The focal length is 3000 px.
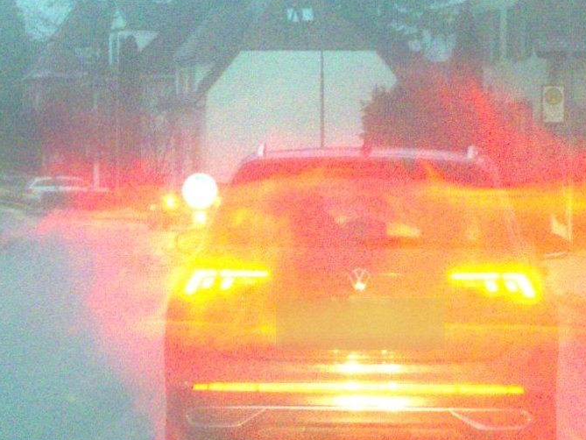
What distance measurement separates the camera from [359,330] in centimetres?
1286

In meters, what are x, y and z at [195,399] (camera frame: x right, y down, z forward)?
(-0.41, 0.76, 12.82)

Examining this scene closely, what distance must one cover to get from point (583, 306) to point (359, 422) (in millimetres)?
1102

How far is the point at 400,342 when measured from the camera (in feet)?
42.1

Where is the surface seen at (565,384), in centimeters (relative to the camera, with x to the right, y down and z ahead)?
(117, 70, 1286)

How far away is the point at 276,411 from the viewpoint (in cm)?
1282

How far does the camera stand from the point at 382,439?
12.8 metres

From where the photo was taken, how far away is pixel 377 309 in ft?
42.2

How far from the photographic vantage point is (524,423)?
12.8 m

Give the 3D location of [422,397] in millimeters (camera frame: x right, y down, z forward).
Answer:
(549, 750, 12765)

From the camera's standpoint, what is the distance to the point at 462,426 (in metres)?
12.8

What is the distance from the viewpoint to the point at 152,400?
42.3 feet

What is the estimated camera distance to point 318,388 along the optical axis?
42.0 ft
